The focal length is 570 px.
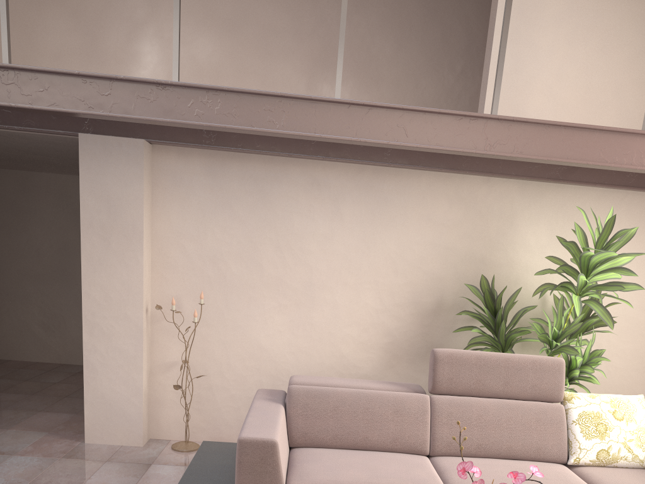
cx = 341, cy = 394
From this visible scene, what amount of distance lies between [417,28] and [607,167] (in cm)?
306

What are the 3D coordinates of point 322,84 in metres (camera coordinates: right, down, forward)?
(-0.18, -2.91, 5.37)

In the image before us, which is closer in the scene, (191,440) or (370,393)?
(370,393)

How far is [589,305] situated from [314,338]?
5.95 feet

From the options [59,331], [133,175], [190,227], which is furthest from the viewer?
[59,331]

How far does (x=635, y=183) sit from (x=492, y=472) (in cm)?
245

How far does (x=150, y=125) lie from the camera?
3.71 meters

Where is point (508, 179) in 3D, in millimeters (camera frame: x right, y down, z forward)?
(1137, -1469, 3909)

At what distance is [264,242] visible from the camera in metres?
3.93

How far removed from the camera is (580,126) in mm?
3155

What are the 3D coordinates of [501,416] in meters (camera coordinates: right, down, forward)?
(0.90, 0.12, 3.21)

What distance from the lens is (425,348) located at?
415 centimetres

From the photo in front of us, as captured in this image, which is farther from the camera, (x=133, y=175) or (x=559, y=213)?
(x=559, y=213)

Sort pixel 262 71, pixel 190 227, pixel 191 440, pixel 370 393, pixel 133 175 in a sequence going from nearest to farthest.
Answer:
1. pixel 370 393
2. pixel 133 175
3. pixel 190 227
4. pixel 191 440
5. pixel 262 71

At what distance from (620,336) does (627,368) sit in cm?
26

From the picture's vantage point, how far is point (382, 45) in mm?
5315

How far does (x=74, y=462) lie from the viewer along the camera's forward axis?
11.9ft

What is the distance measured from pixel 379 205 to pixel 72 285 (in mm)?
3968

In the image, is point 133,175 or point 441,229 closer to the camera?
point 133,175

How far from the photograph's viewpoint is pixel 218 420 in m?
4.20

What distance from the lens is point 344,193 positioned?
12.7ft

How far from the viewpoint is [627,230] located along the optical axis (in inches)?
126

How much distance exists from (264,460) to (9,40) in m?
2.57
